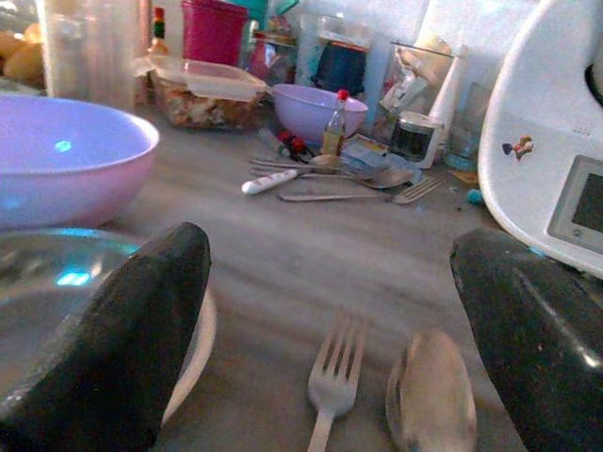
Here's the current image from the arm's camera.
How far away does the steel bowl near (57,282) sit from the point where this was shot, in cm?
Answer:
18.8 centimetres, roughly.
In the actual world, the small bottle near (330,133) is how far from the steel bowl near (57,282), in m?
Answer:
approx 0.345 metres
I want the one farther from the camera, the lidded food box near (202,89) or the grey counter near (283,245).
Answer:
The more distant is the lidded food box.
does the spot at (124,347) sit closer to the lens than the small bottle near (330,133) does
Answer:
Yes
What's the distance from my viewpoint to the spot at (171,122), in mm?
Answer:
I'd say 471 millimetres.
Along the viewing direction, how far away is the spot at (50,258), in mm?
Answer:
I'd say 190 millimetres.
